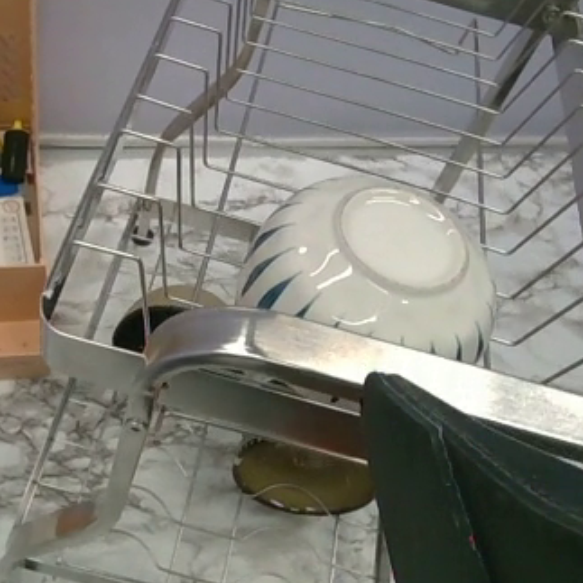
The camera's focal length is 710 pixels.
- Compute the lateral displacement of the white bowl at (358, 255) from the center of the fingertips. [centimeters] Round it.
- Right by 7 centimetres
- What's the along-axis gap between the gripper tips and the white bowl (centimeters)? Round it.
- ~10 centimetres
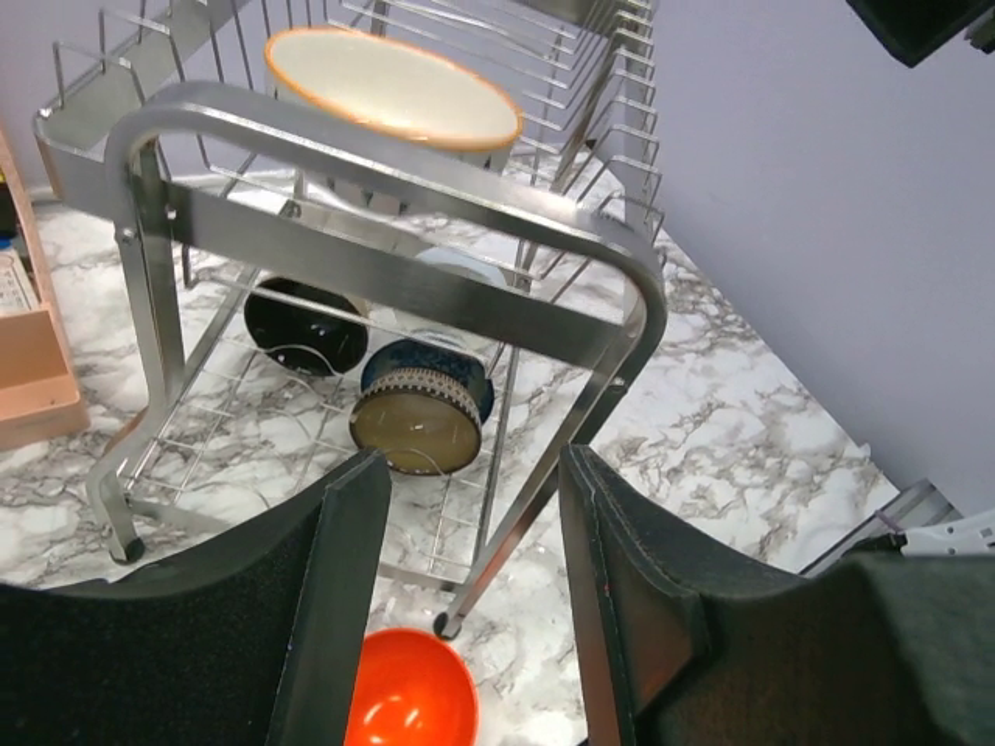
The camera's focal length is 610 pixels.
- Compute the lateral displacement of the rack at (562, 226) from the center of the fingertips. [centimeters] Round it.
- Right by 3 centimetres
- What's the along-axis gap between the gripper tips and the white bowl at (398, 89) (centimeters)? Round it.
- ~18 centimetres
